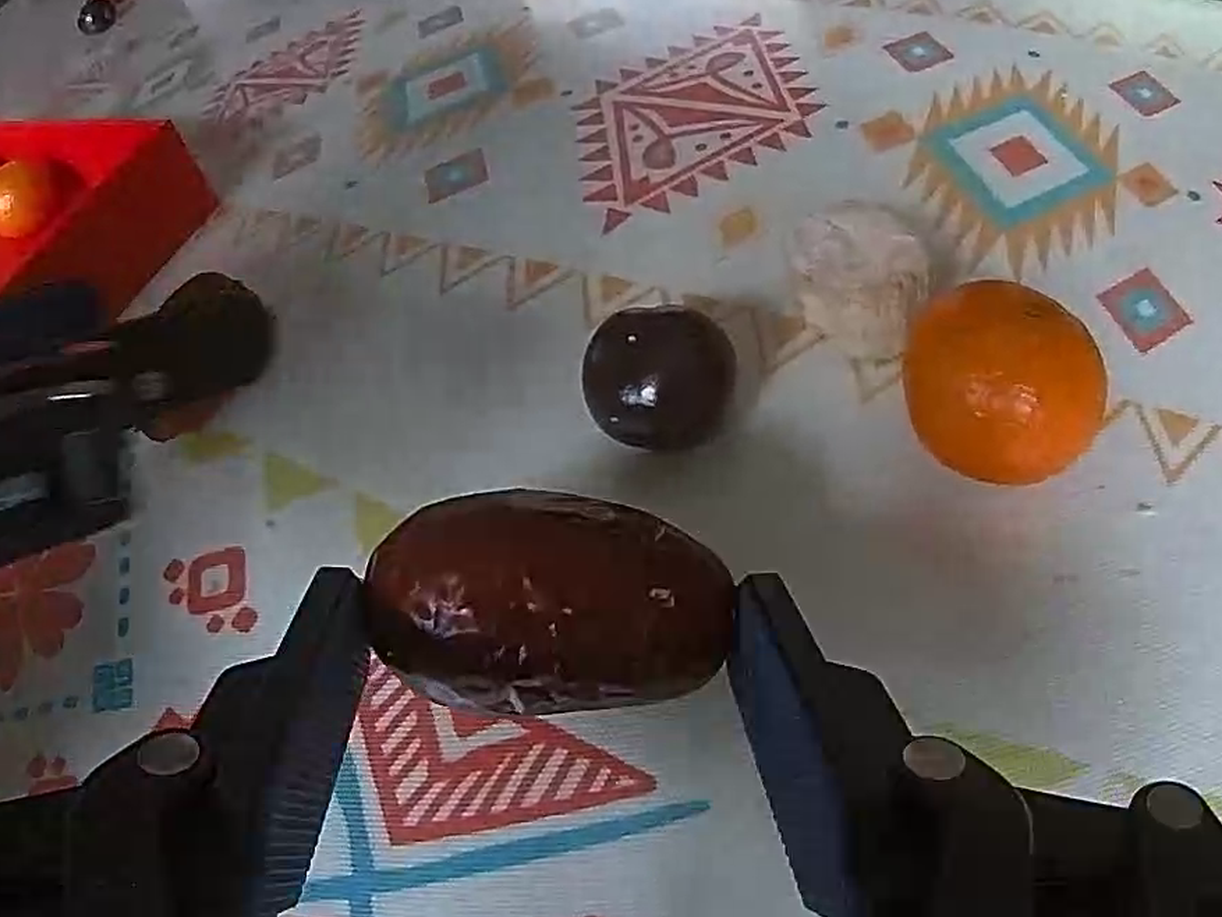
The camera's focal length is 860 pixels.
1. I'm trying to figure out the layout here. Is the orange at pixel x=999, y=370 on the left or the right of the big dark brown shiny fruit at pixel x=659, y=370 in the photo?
right
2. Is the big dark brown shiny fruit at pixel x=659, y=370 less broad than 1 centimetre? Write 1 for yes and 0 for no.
0
